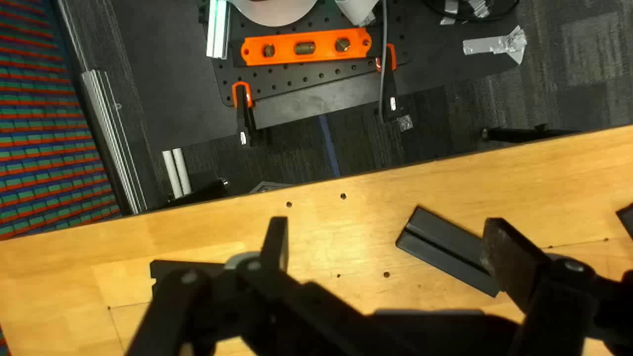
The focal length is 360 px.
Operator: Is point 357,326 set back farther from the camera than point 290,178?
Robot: No.
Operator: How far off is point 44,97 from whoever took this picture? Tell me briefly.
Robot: The distance from the camera to point 44,97 is 117.9 cm.
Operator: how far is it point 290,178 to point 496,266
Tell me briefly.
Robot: A string stretched from point 290,178 to point 496,266 would measure 129.3 cm.
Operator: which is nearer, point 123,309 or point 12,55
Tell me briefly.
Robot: Point 123,309 and point 12,55 differ in depth, and the closer of them is point 123,309.
